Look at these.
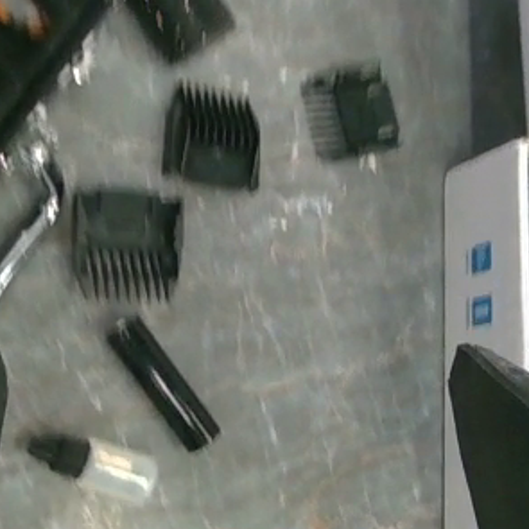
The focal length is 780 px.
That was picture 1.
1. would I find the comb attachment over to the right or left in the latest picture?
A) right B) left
B
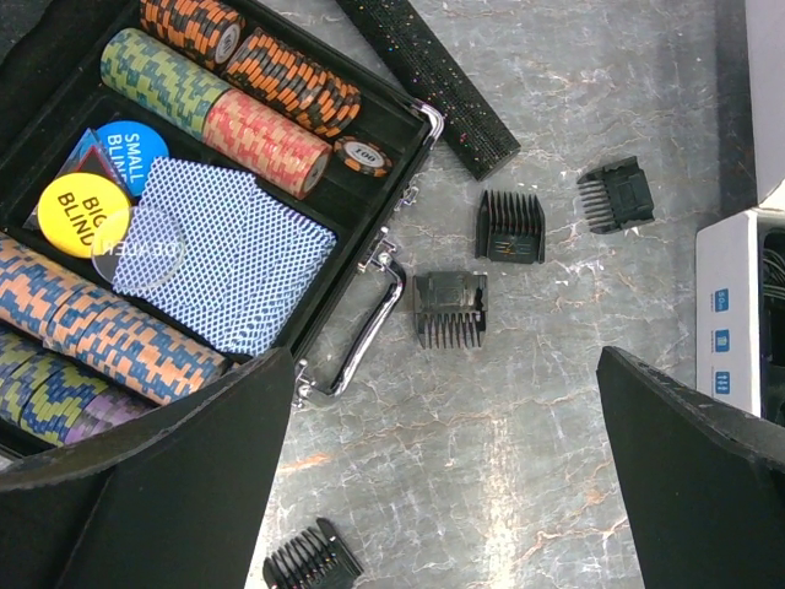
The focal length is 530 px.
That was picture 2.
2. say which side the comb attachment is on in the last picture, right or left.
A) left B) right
B
